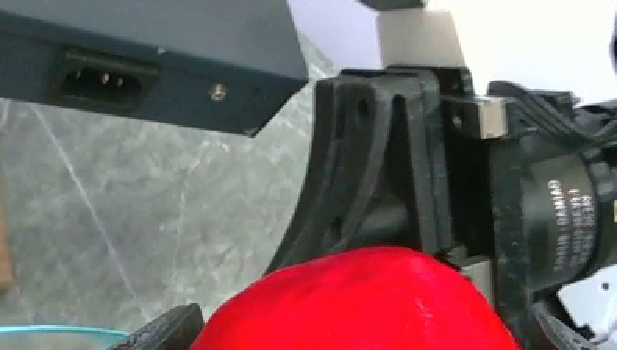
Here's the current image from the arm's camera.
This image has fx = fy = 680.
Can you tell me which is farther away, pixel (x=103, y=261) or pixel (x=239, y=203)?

pixel (x=239, y=203)

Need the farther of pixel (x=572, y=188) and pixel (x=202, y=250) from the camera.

pixel (x=202, y=250)

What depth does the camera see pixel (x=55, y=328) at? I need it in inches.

17.8

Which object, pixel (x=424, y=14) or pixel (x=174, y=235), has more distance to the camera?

pixel (x=174, y=235)

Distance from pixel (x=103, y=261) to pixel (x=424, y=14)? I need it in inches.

15.1

